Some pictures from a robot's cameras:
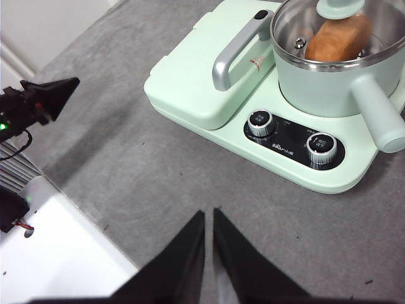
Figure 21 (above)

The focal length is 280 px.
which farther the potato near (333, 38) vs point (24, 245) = point (24, 245)
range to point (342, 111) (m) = 0.353
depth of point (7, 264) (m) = 0.471
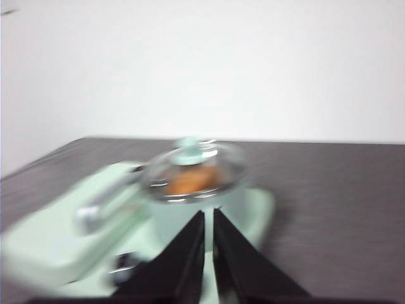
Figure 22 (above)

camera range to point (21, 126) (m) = 1.242
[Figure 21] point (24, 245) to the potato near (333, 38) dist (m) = 0.559
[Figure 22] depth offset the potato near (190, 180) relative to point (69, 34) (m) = -0.526
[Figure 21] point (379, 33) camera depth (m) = 0.323
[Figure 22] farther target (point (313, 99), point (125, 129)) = point (125, 129)
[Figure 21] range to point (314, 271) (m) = 0.331
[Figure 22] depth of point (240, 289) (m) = 0.069
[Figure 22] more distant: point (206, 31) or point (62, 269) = point (206, 31)
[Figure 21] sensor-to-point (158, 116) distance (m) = 0.556
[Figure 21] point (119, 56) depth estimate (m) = 0.714
